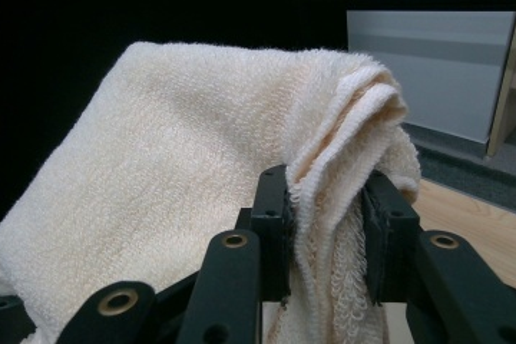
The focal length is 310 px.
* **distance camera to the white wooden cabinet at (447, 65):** 124.0 cm
